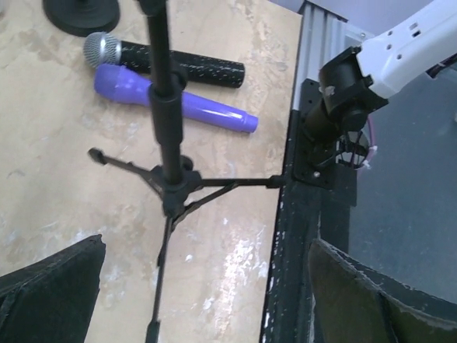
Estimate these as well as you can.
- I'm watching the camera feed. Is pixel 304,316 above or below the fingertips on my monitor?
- below
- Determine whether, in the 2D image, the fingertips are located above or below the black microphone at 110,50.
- below
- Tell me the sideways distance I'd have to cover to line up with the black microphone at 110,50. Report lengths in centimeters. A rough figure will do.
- left: 14cm
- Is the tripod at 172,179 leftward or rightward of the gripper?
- left
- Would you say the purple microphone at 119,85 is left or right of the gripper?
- left
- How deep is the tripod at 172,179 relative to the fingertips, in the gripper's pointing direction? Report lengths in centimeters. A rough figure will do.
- 9cm
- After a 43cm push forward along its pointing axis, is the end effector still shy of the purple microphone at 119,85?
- no
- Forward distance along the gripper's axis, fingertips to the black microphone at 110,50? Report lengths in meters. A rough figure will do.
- 0.35m
